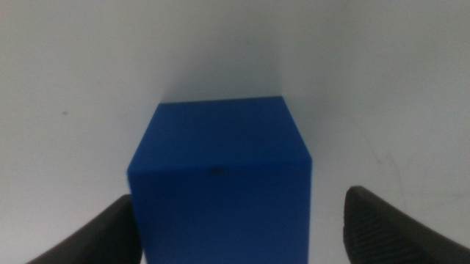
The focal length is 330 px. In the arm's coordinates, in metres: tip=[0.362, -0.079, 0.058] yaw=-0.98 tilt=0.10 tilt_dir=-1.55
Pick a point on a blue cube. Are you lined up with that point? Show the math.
Blue cube: at (219, 176)
Where the gripper would land: (245, 218)
Offset right in the image: about -0.008 m
Offset up in the image: about 0.027 m
Image right, in the arm's axes = (cos(yaw), sin(yaw)) = (cos(-0.98), sin(-0.98)) = (0.557, -0.830)
Image up, in the arm's axes = (-sin(yaw), cos(yaw)) = (0.830, 0.557)
Move = offset right * image right + offset up * image up = -0.008 * (0.557, -0.830) + 0.027 * (0.830, 0.557) = (0.018, 0.022) m
New position = tip + move = (0.362, -0.079) + (0.018, 0.022) = (0.380, -0.057) m
Length of the move = sqrt(0.018^2 + 0.022^2) = 0.028 m
Lined up (within 0.02 m)? 0.028 >= 0.02, so no
